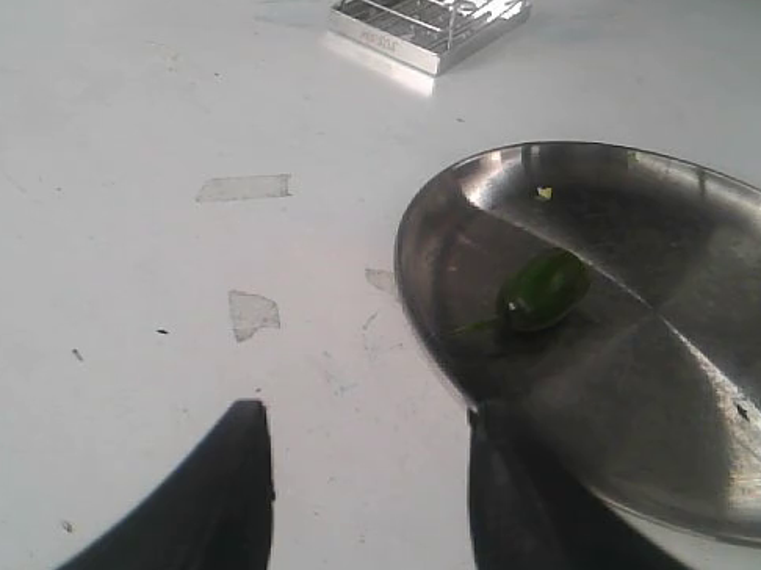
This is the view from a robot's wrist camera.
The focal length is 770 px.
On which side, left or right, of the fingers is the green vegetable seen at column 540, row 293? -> right
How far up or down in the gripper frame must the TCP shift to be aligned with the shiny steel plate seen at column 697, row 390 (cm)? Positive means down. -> 10.3
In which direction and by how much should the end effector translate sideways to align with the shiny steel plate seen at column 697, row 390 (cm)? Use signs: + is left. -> -14.3
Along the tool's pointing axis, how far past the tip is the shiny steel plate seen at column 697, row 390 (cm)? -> 19.4
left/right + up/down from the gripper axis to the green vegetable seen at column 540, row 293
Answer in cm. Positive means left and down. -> [-7.7, 6.6]
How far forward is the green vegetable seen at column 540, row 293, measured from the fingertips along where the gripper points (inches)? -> 8.4
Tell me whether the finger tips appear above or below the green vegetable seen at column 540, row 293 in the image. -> below
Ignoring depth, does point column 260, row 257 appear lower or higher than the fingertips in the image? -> higher
